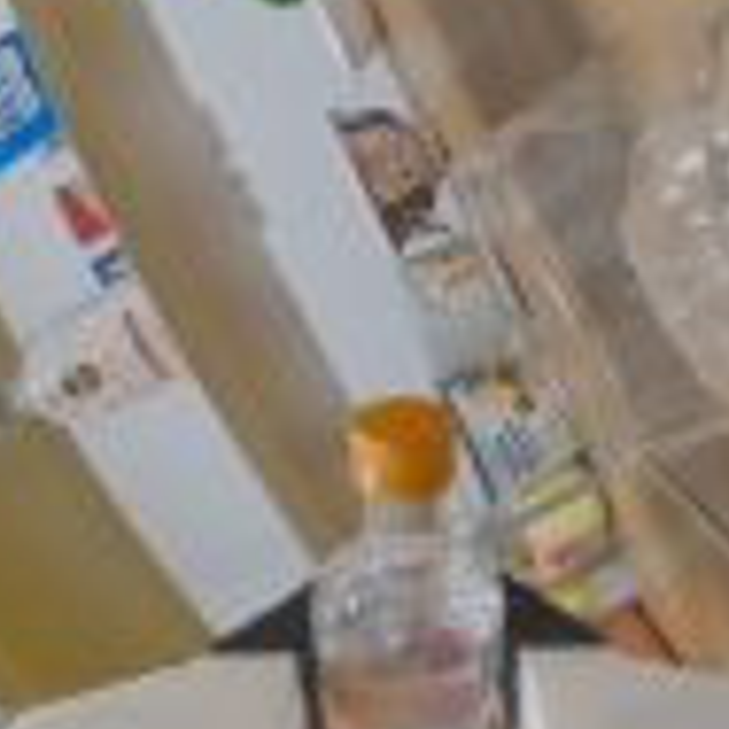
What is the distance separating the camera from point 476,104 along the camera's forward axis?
38.8 centimetres

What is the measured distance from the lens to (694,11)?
0.301 ft

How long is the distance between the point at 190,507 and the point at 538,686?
232.8cm

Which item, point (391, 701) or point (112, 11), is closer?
point (391, 701)

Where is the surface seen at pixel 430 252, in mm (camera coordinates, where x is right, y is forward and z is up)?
(60, 609, 101)

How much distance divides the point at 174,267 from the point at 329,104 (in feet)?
6.119

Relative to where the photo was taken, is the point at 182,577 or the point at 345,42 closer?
the point at 345,42

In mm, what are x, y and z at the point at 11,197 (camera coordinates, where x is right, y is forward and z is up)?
(-1146, 1931, 498)

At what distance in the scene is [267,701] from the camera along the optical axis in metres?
0.090

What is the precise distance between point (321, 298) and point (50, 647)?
5.993ft

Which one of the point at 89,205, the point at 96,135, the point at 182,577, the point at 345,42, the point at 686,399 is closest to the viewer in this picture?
the point at 686,399

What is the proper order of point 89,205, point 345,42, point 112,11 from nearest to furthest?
point 112,11 < point 345,42 < point 89,205

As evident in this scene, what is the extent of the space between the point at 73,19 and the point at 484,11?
7.48 inches

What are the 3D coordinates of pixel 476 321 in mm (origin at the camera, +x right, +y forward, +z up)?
(99, 596, 36)

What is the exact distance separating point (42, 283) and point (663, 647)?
2.009m

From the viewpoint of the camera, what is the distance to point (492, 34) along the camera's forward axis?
29.0 centimetres

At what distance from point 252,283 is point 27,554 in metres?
0.181

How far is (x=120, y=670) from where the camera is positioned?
0.323 meters

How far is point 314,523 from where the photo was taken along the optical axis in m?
0.205

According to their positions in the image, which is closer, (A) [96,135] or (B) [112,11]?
(A) [96,135]

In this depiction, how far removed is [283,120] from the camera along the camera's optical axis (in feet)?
6.243

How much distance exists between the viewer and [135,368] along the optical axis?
0.205 metres

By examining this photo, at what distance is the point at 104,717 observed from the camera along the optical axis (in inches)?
3.14
